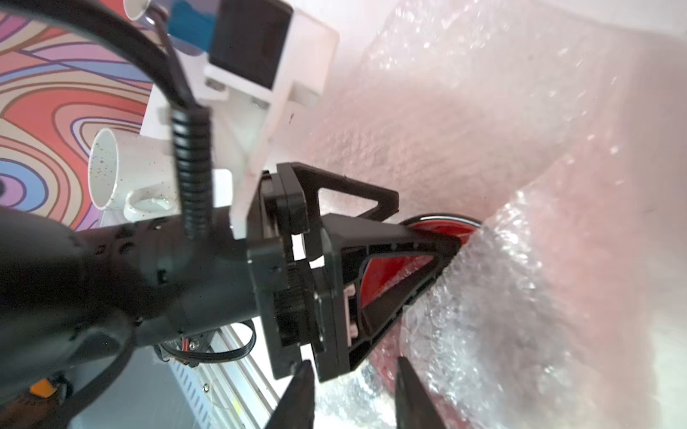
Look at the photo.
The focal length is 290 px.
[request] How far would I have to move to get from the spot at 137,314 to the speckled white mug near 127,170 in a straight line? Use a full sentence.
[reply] The actual distance between the spot at 137,314 and the speckled white mug near 127,170 is close to 0.262 m.
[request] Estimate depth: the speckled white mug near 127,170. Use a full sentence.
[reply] In this image, the depth of the speckled white mug near 127,170 is roughly 0.329 m.
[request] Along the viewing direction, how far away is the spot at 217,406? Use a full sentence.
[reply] The z-distance from the camera to the spot at 217,406 is 0.360 m.
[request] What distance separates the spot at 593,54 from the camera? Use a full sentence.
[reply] Looking through the camera, the spot at 593,54 is about 0.164 m away.
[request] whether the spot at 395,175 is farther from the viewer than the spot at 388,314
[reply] yes
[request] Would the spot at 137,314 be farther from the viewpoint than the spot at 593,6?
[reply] no
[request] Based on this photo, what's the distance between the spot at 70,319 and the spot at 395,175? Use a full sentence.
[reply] The spot at 70,319 and the spot at 395,175 sit about 0.200 m from each other.
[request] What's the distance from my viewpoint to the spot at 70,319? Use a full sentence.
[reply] The spot at 70,319 appears at a camera distance of 0.106 m.
